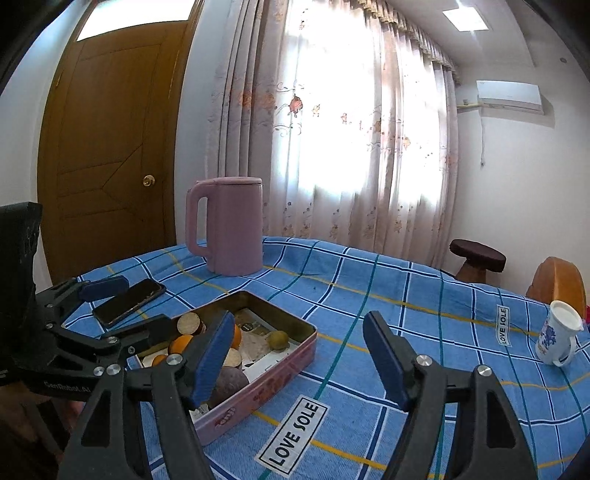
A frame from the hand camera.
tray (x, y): [295, 351]
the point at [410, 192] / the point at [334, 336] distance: 1.7m
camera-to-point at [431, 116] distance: 1.5m
